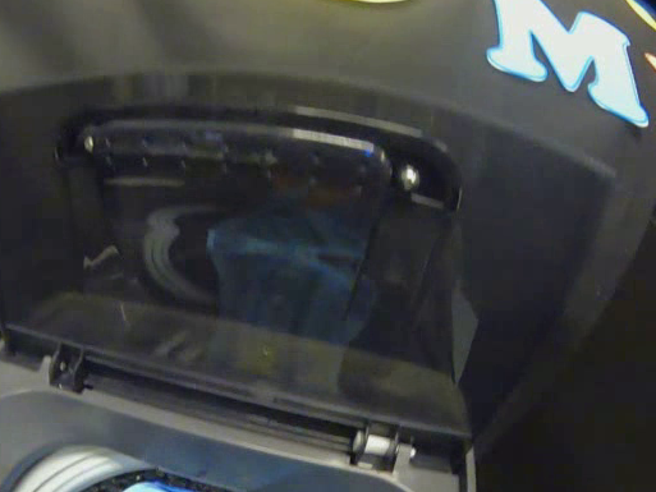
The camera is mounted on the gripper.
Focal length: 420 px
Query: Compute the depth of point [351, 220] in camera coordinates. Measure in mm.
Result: About 196 millimetres.
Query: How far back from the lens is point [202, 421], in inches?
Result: About 9.9 inches.
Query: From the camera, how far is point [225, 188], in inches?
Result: About 7.6 inches.
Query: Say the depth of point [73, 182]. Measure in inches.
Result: About 7.7 inches.
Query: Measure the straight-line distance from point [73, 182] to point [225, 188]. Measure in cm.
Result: About 8.7 centimetres.
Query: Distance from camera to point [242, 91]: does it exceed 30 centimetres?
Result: No.
